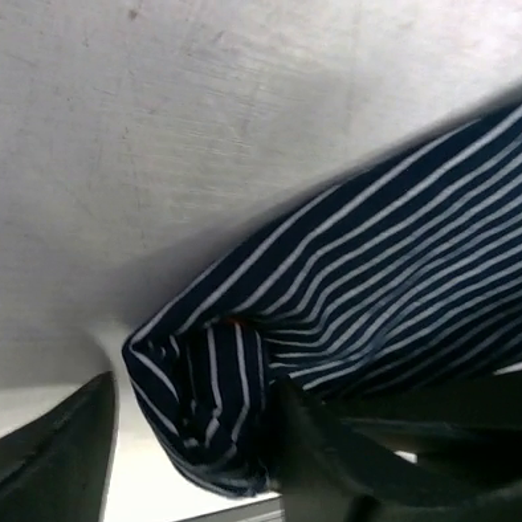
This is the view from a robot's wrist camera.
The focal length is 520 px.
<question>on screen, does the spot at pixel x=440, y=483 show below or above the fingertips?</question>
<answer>Below.</answer>
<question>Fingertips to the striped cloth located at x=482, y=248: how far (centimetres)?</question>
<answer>Roughly 9.2 centimetres.</answer>
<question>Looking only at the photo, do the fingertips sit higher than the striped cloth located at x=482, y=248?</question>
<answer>No.</answer>
